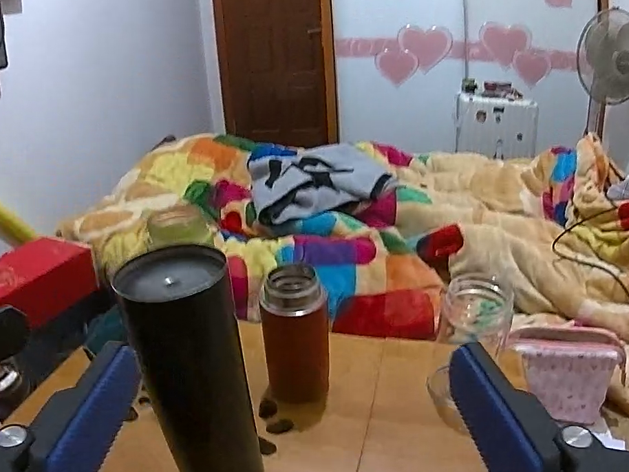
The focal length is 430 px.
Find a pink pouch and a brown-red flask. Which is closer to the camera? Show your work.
Pink pouch: at (569, 371), depth: about 47.4 cm
Brown-red flask: at (296, 331), depth: about 35.6 cm
Comparison: 35.6 < 47.4
Closer to the camera: brown-red flask
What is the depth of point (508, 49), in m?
1.844
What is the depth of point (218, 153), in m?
1.262
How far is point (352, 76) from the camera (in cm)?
217.5
